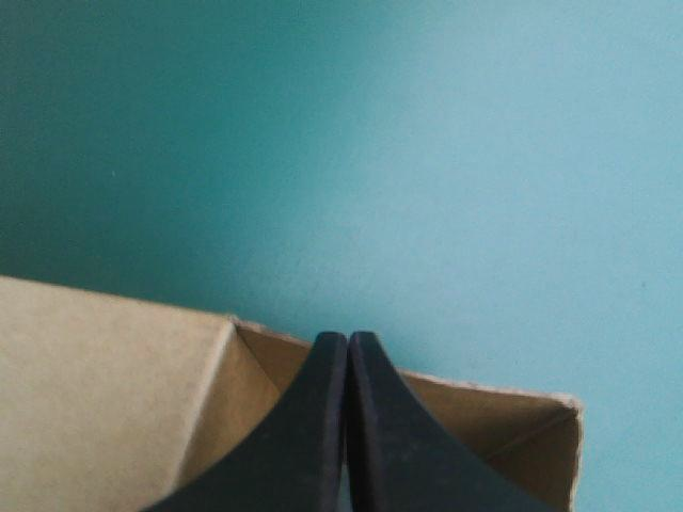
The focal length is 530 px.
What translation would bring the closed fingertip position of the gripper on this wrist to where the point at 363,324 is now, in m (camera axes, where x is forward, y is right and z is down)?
(0.199, 0.013, 0.025)

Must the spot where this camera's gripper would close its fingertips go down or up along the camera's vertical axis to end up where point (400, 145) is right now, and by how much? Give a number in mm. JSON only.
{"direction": "up", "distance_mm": 88}

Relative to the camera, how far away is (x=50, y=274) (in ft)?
1.083

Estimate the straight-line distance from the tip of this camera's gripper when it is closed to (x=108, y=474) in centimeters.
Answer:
6.8

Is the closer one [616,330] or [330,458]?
[330,458]

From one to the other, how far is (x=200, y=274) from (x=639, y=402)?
0.893 ft

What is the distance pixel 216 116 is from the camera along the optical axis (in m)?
0.352

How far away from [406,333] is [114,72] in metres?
0.260

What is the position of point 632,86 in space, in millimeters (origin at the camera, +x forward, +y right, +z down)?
(352, 193, -95)

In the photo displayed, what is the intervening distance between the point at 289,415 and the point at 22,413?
10.0 cm

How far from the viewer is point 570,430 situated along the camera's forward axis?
0.501ft

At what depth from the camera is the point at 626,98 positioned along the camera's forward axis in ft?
1.149

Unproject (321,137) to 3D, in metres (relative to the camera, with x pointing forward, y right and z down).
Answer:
(0.348, -0.012, -0.062)

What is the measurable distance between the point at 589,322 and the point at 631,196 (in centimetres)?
8.5

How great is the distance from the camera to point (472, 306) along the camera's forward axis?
12.70 inches

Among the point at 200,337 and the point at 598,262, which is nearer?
the point at 200,337

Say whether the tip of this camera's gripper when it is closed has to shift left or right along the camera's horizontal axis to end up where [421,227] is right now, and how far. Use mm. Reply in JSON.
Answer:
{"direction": "right", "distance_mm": 50}

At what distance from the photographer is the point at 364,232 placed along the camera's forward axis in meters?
0.334

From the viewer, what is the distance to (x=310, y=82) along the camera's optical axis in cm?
35.7

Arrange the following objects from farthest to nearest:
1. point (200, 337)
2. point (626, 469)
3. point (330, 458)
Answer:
point (626, 469), point (200, 337), point (330, 458)

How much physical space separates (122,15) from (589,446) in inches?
16.01

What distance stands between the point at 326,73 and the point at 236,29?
0.070 metres

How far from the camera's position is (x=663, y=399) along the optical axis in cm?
31.0

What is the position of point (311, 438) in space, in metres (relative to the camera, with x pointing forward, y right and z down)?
(0.076, -0.004, 0.030)

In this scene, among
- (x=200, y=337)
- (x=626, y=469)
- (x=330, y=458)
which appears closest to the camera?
(x=330, y=458)

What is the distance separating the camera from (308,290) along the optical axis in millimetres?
326
